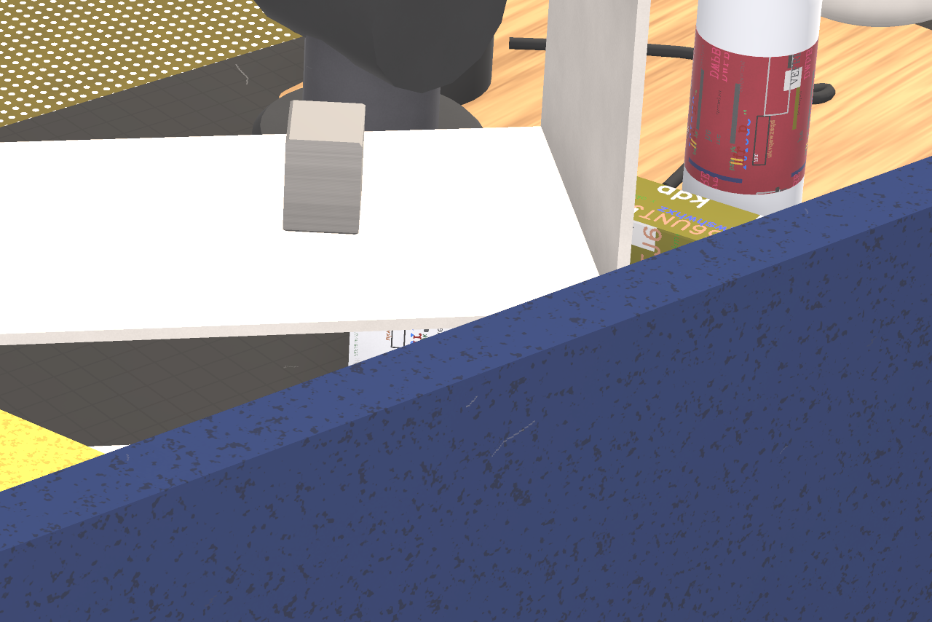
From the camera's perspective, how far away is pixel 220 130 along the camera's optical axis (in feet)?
7.012

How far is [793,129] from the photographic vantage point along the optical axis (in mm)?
2007

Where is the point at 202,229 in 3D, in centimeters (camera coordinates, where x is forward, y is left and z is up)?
(170.5, 11.0, 3.4)

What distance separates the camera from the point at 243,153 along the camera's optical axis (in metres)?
1.767

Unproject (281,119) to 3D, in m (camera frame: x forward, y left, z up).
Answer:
(2.073, 0.093, 0.096)

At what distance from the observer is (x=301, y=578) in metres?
0.941

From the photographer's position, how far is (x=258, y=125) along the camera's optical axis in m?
2.068

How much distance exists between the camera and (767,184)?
201.6 centimetres

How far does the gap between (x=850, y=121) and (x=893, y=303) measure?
3.767 ft

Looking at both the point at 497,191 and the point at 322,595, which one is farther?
the point at 497,191

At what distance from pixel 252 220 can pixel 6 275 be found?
0.112 meters

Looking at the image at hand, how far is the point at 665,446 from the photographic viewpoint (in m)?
1.007

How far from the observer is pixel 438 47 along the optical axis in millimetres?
2007

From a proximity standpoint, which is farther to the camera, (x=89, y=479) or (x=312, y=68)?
(x=312, y=68)

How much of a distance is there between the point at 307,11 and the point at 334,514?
3.565ft

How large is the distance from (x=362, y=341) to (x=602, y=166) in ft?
0.810

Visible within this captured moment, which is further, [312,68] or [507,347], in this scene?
[312,68]
